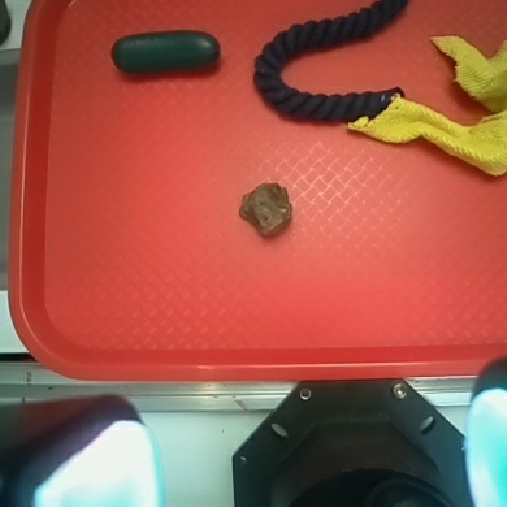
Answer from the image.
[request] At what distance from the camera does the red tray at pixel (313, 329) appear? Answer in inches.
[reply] The estimated depth of the red tray at pixel (313, 329) from the camera is 11.2 inches.
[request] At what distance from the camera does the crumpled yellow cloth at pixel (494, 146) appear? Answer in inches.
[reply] The estimated depth of the crumpled yellow cloth at pixel (494, 146) from the camera is 10.7 inches.
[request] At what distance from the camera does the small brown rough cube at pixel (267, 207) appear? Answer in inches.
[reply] The estimated depth of the small brown rough cube at pixel (267, 207) from the camera is 10.2 inches.
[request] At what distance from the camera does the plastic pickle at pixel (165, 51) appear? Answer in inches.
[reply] The estimated depth of the plastic pickle at pixel (165, 51) from the camera is 10.9 inches.
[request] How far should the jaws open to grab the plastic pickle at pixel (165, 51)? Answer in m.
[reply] A grasp on the plastic pickle at pixel (165, 51) requires a jaw opening of about 0.025 metres.
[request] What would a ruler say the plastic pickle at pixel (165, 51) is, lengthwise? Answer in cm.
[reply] The overall length of the plastic pickle at pixel (165, 51) works out to 7.3 centimetres.
